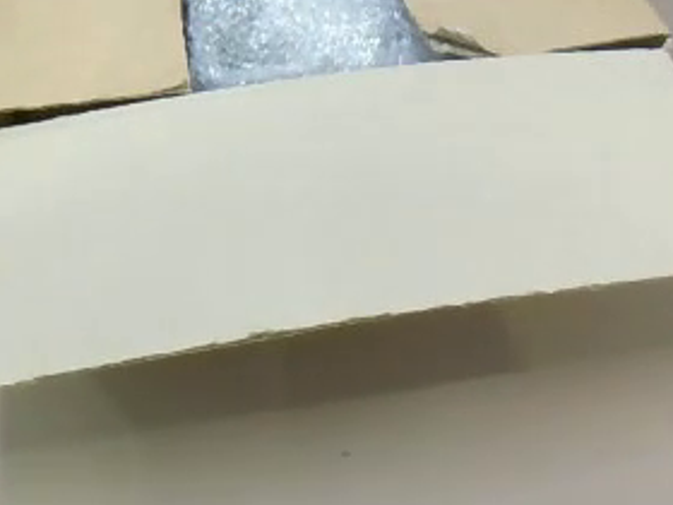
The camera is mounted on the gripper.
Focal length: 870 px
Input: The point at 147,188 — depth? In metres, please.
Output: Approximately 0.332 m.
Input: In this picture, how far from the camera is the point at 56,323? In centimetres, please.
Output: The depth is 29.4 cm.
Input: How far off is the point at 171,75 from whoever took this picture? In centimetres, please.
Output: Its depth is about 37.5 cm.
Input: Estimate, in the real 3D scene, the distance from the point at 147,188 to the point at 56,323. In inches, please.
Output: 2.7 in
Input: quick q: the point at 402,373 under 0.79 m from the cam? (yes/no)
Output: Yes.
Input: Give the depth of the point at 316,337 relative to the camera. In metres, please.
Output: Approximately 0.407 m.
